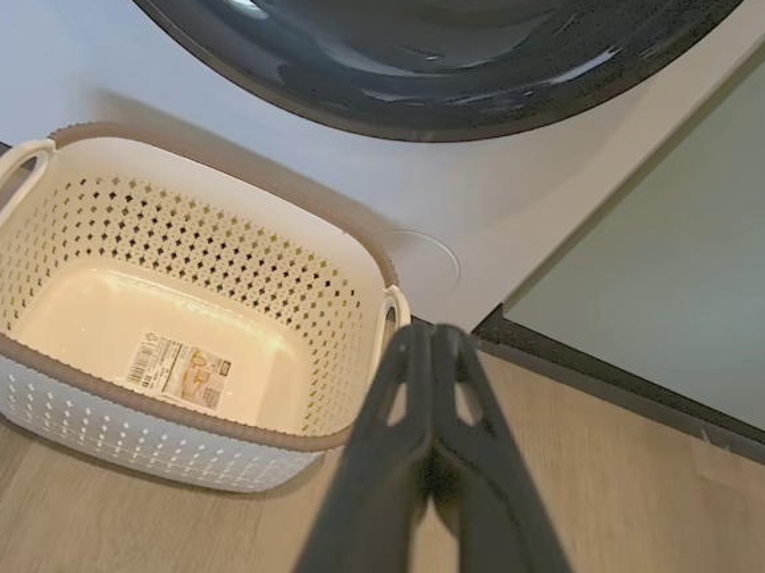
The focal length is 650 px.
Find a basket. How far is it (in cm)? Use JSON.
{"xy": [174, 305], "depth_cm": 59.3}
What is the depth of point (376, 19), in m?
0.451
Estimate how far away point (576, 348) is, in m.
0.750
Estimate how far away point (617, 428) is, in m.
0.801
